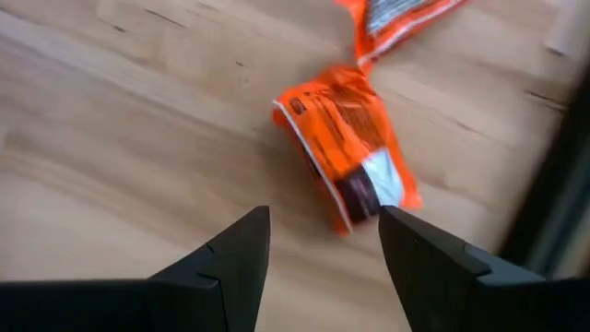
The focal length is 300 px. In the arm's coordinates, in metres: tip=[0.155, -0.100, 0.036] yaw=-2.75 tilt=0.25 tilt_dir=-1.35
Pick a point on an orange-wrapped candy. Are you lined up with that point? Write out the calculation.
Orange-wrapped candy: pixel (348, 147)
Spot straight below the gripper: (318, 195)
Error right in the picture ≈ 0.013 m
Error up in the picture ≈ 0.025 m
Picture right, in the arm's axes = (cos(yaw), sin(yaw)) = (cos(-2.75), sin(-2.75)) = (-0.924, -0.382)
Picture up, in the arm's axes = (-sin(yaw), cos(yaw)) = (0.382, -0.924)
Move = error right · picture right + error up · picture up = 0.013 · (-0.924, -0.382) + 0.025 · (0.382, -0.924) = (-0.002, -0.028) m
New position = tip + move = (0.155, -0.100) + (-0.002, -0.028) = (0.153, -0.128) m
Length of the move = √((-0.002)² + (-0.028)²) = 0.028 m
Lined up (within 0.02 m)? 0.028 ≥ 0.02, so no
